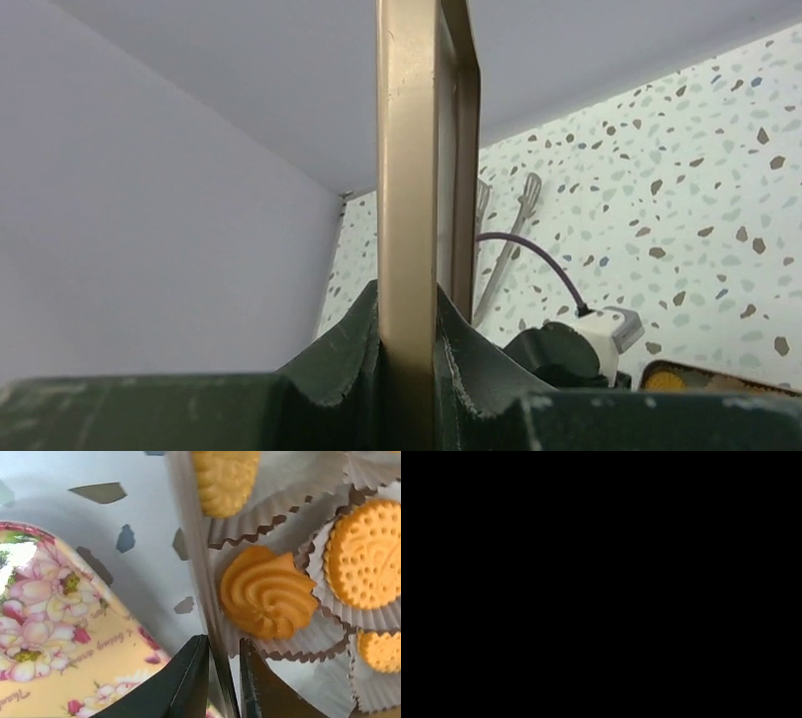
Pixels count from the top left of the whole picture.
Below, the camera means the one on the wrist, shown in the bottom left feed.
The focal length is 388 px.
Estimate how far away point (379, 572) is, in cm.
16.3
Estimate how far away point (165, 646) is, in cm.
17.9
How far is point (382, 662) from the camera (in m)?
0.192
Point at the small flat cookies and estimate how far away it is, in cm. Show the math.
Location: (375, 552)
Edge pixels: (352, 605), (393, 501)
Apparent size = sqrt((393 - 352)**2 + (605 - 501)**2) = 112 px
Actual size ~ 4.6 cm
Depth = focal length * actual size / apparent size = 388 * 4.6 / 112 = 15.9 cm
